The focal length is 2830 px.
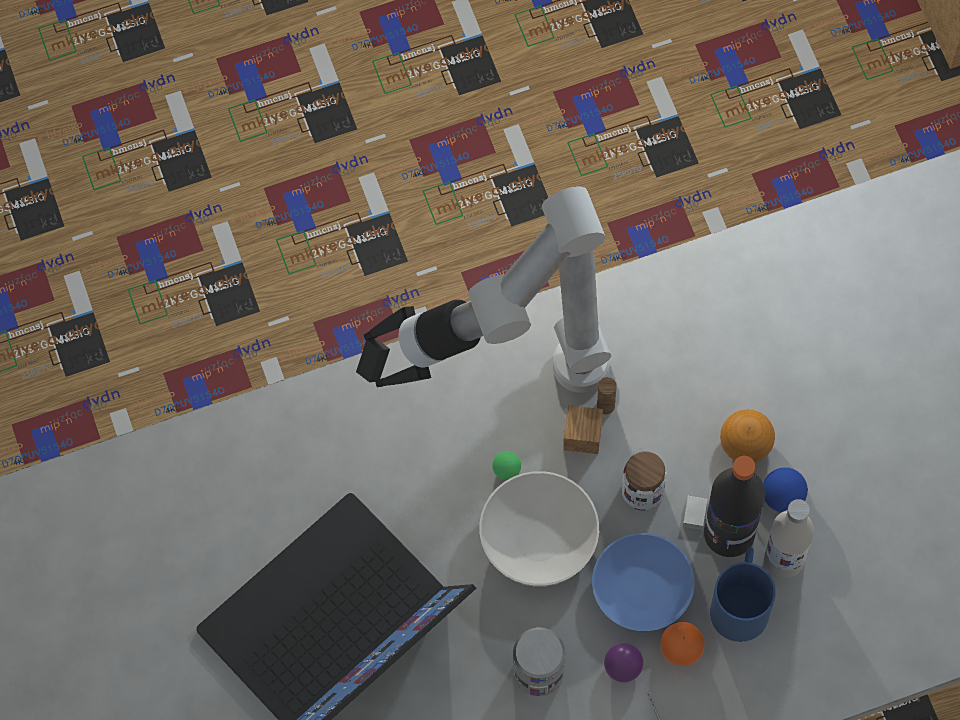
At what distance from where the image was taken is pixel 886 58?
5236 mm

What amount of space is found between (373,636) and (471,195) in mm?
1262

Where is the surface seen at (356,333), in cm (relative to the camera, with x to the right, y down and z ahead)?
(-22.0, -4.7, 505.4)

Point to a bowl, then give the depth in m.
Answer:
(643, 582), 4.140 m

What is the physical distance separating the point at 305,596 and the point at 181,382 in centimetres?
98.3

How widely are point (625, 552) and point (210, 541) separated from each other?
2.007ft

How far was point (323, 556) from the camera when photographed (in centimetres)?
415.3

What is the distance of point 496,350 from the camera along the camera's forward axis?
4.279m

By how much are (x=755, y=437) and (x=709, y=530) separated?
15.7 centimetres

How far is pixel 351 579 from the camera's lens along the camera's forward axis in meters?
4.140

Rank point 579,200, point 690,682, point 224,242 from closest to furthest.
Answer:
point 579,200, point 690,682, point 224,242

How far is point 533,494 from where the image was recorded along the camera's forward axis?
164.47 inches

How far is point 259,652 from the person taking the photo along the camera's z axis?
13.455ft

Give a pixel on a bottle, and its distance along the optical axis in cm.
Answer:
(789, 540), 400.0 cm

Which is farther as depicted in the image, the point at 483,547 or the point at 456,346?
the point at 483,547

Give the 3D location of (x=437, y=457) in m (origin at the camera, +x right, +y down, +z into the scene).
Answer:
(-0.063, 0.145, 4.219)

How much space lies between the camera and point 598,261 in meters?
5.097

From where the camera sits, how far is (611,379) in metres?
4.167

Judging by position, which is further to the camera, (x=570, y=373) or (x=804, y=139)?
(x=804, y=139)
